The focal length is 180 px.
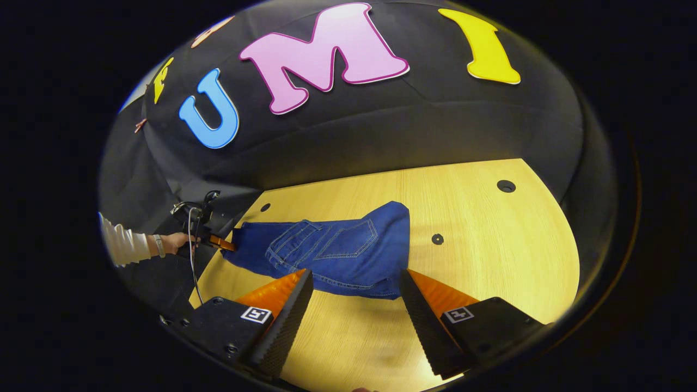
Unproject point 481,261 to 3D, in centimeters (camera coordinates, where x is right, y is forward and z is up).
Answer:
(23.5, 22.7, -12.5)

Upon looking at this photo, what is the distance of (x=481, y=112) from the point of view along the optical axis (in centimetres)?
28.0

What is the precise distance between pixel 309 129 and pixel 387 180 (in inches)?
11.08

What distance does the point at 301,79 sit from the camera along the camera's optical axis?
30.7 cm

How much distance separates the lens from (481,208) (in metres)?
0.307

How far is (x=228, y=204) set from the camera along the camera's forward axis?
0.856 meters

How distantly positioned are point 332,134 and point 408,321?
49.4 centimetres

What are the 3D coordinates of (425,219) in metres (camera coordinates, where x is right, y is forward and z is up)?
(0.164, 0.356, -0.048)

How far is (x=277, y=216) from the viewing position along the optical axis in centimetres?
59.2

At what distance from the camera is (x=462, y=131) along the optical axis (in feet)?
1.127

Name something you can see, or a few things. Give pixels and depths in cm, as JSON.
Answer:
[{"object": "table", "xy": [490, 261], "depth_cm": 21.7}]

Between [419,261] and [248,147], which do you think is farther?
[248,147]

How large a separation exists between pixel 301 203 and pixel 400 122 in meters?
0.433

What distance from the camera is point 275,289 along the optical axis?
106mm

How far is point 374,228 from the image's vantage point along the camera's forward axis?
1.051 ft

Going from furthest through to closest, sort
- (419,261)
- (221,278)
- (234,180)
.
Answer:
1. (234,180)
2. (221,278)
3. (419,261)

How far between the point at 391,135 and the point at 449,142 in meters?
0.156

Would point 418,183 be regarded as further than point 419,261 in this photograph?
Yes
